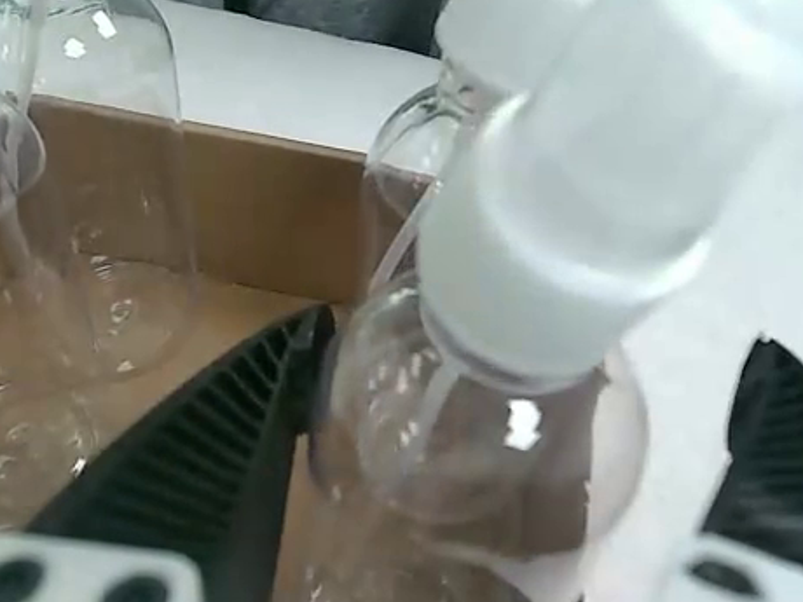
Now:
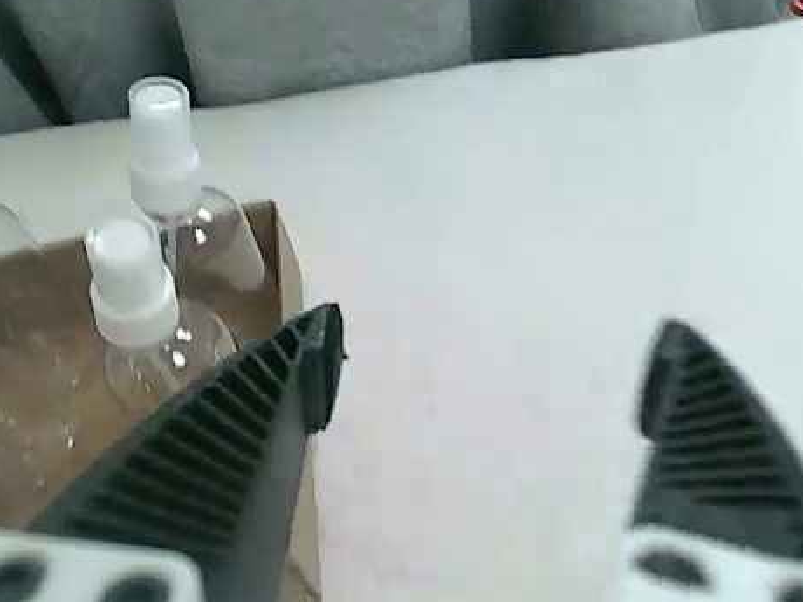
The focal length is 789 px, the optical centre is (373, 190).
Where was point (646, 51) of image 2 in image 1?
out of view
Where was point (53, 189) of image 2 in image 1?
[205, 98]
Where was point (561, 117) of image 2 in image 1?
out of view
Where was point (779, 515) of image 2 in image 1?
on the gripper
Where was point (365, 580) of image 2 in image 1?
out of view
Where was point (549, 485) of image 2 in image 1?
out of view
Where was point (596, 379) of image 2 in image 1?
out of view
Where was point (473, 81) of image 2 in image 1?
out of view
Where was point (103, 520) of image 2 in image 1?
on the gripper
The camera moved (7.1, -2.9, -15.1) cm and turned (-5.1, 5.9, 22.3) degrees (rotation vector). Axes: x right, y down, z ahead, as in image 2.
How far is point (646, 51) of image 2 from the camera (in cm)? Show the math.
In image 1: out of view, so can't triangulate
Depth by eye ≈ 44.1 cm
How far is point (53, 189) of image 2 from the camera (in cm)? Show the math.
In image 1: (205, 98)
Lens distortion: small
With the camera's turn undone = (205, 98) rotated by (5.1, -5.9, -22.3) degrees = (80, 114)
Parallax in y = 114 - 189 = -75 px
Pixels from centre = 114 - 190 = -76 px
Depth = (focal length × move down - pixels from centre × move ahead) / parallax = (789 × (-2.9) - (-76) × (-15.1)) / (-75) = (-2288.1 - 1147.6) / (-75) = -3435.7 / (-75) = 45.8 cm
